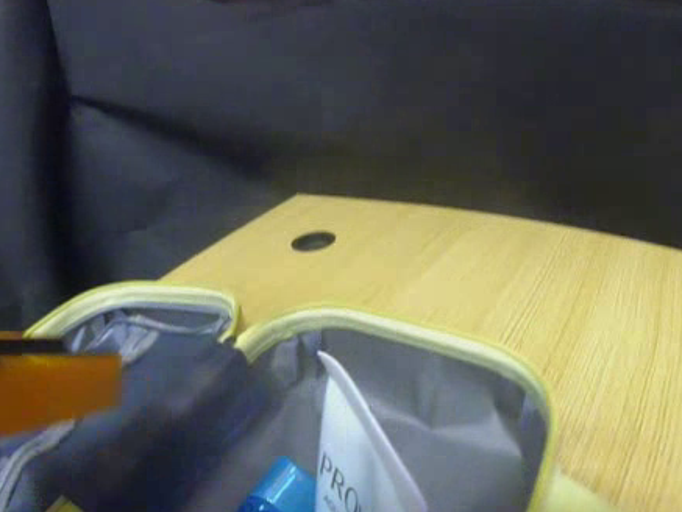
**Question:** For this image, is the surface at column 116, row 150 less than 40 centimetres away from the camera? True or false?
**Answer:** false

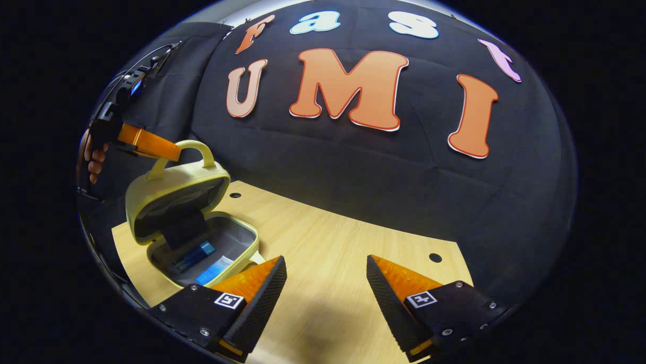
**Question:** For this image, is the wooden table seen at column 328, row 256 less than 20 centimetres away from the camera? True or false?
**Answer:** false

